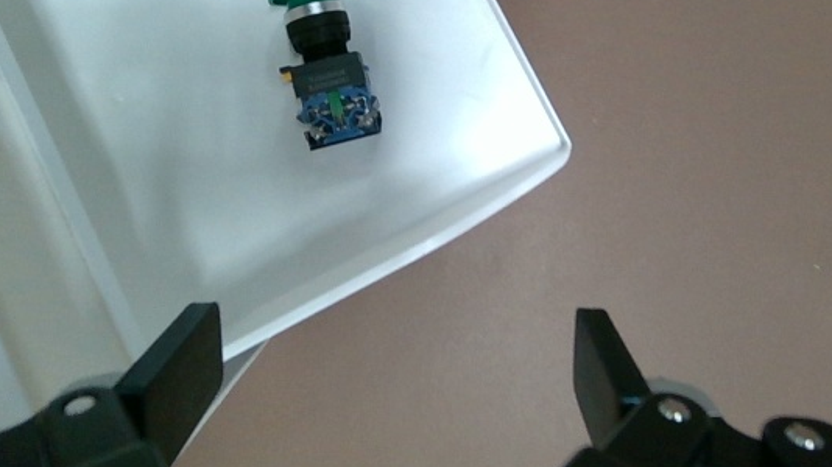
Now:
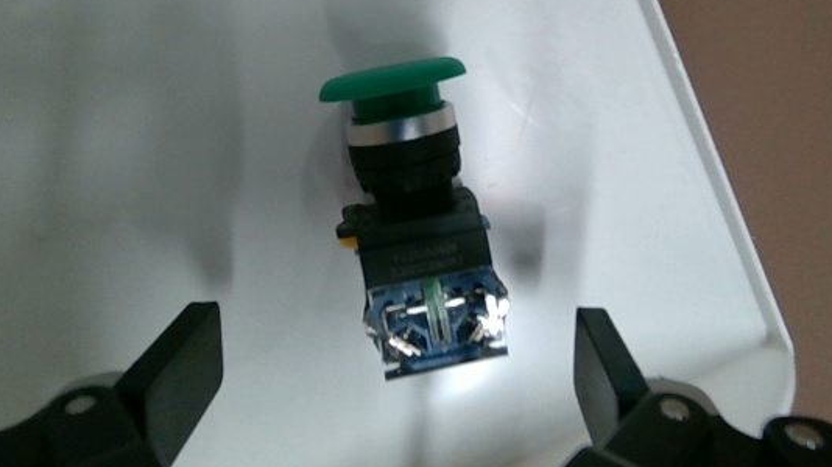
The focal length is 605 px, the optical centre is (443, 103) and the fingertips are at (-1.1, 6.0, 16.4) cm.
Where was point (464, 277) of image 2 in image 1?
[351, 90]
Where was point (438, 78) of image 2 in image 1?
out of view
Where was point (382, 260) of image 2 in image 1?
[304, 81]
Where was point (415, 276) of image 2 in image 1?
[323, 89]
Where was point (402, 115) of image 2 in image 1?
[311, 1]
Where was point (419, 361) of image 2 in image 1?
[329, 139]
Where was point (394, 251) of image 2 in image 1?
[310, 75]
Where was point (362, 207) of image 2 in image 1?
[297, 65]
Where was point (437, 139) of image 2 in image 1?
[332, 14]
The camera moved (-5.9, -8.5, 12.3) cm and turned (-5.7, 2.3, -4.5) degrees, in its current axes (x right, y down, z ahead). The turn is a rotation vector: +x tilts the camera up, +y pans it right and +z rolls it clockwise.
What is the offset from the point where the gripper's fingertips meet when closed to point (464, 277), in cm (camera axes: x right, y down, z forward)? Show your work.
Match in image 1: (351, 90)
Lens distortion: small
Corrected for the turn = (351, 90) rotated by (5.7, -2.3, 4.5) degrees = (329, 21)
Parallax in y = 21 - 277 = -256 px
Pixels from centre = 21 - 103 = -82 px
Depth = (focal length * move down - pixels from centre * move ahead) / parallax = (605 * (-8.5) - (-82) * 12.3) / (-256) = (-5142.5 - (-1008.6)) / (-256) = -4133.9 / (-256) = 16.1 cm
Right of the camera = (x - centre x) * depth / focal length = (464 - 443) * 16.1 / 605 = 0.6 cm
Down from the camera = (y - centre y) * depth / focal length = (277 - 103) * 16.1 / 605 = 4.6 cm
Offset = (right, down, depth) - fingertips = (0.6, 4.6, 16.1) - (-1.1, 6.0, 16.4) = (1.7, -1.4, -0.3) cm
Between the fingers? maybe
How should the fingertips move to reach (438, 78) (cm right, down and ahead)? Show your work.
Match in image 1: out of view, so can't triangulate
Depth by eye ≈ 15.8 cm
Right of the camera = (x - centre x) * depth / focal length = (438 - 443) * 15.8 / 605 = -0.1 cm
Down from the camera = (y - centre y) * depth / focal length = (78 - 103) * 15.8 / 605 = -0.7 cm
Offset = (right, down, depth) - fingertips = (-0.1, -0.7, 15.8) - (-1.1, 6.0, 16.4) = (1.0, -6.7, -0.6) cm
Between the fingers? no
